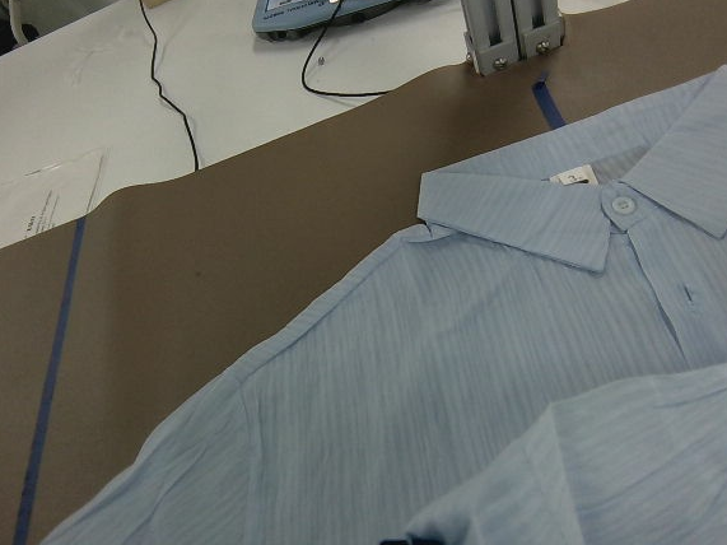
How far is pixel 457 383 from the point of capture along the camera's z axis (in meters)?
0.323

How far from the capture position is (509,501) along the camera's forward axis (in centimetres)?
24.8

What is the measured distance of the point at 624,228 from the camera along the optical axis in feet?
1.117

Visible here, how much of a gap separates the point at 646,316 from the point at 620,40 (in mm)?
227

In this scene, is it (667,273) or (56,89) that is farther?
(56,89)

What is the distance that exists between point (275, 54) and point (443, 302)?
54.4 centimetres

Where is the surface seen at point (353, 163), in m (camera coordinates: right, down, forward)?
(-0.008, -0.084, 0.450)

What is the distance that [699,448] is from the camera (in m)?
0.260

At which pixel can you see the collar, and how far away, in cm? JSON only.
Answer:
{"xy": [586, 209], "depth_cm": 35.6}

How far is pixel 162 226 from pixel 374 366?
0.788 ft

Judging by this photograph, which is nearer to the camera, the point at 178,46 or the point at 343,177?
the point at 343,177

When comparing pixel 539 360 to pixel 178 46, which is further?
pixel 178 46

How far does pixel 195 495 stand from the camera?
0.339m

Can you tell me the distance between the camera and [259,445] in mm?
343

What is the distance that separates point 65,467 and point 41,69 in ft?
2.805

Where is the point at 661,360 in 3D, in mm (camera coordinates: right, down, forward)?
(148, 44, 294)

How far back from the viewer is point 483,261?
1.187ft

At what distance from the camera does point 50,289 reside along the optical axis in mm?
490
